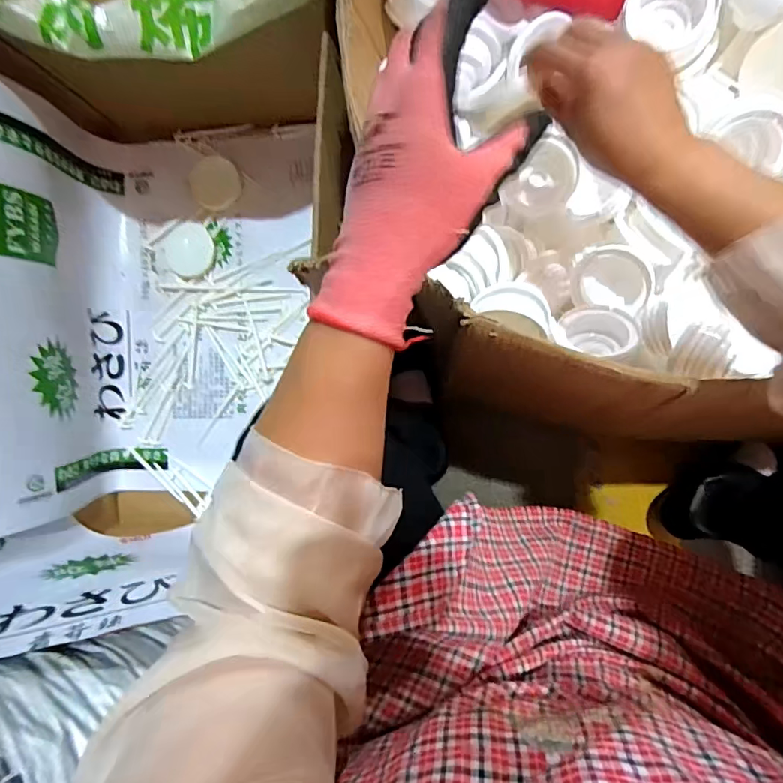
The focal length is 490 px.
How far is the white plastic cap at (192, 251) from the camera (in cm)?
79.5
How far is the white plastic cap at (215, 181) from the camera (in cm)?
76.9
